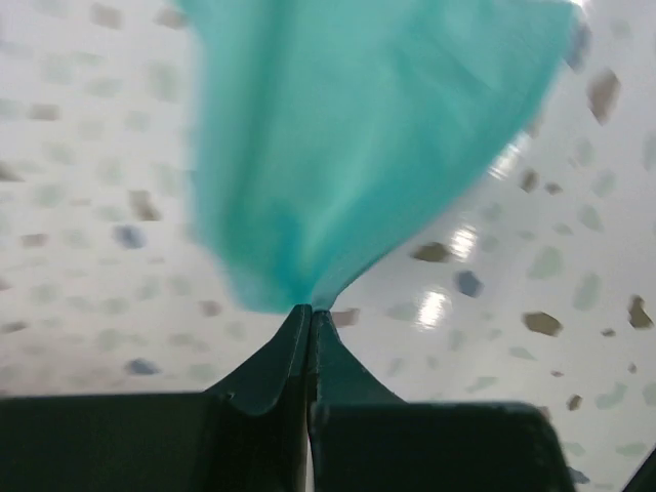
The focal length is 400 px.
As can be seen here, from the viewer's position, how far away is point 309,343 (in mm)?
104

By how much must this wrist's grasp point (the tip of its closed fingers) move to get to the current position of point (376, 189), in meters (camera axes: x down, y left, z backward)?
(-0.056, -0.030, -0.059)

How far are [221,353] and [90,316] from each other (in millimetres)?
90

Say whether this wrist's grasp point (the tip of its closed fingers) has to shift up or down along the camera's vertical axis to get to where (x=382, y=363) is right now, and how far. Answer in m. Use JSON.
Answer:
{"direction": "down", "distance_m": 0.043}

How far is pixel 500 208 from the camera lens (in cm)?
20.1

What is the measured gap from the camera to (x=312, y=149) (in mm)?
208

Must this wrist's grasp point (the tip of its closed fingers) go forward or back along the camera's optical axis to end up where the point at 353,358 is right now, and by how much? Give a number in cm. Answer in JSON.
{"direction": "back", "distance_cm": 5.4}

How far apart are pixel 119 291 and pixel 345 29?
20.1 cm

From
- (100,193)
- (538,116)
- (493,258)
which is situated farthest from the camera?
(100,193)

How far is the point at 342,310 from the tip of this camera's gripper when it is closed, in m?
0.08

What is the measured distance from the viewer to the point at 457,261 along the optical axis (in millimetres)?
212

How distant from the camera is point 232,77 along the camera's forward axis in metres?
0.20

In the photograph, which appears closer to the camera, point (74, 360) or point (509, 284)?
point (509, 284)

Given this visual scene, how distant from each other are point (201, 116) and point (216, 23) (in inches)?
1.81

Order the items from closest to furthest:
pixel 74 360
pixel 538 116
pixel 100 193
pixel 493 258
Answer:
1. pixel 538 116
2. pixel 493 258
3. pixel 100 193
4. pixel 74 360

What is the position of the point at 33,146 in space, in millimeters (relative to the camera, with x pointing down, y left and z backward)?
(-60, 175, -230)

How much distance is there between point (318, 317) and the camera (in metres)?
0.13

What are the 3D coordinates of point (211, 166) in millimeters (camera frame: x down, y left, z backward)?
(-45, 67, -217)

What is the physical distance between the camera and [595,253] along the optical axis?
0.20 metres

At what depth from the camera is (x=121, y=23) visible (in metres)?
0.20

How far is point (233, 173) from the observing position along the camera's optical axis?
217mm

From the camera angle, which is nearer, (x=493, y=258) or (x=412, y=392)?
(x=493, y=258)

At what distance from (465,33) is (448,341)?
0.516 feet

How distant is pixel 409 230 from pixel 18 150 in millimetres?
231

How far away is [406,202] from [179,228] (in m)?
0.13

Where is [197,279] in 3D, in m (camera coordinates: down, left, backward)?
(0.018, 0.082, -0.237)

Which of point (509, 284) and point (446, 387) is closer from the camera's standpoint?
point (509, 284)
